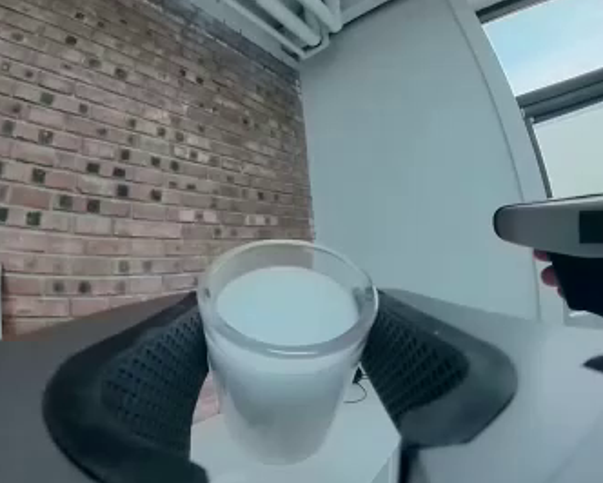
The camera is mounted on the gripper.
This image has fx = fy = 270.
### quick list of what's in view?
cup, gripper fingers, brick wall, pale wall panel, white pipes, window, dark-and-grey device at right, fingertips

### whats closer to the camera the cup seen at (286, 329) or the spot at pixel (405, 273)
The cup seen at (286, 329)

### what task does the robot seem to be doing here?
picking up or moving a cup

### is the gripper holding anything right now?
Yes, it has a clear cup with something white in it between its fingers.

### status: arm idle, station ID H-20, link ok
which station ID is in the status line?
H-20

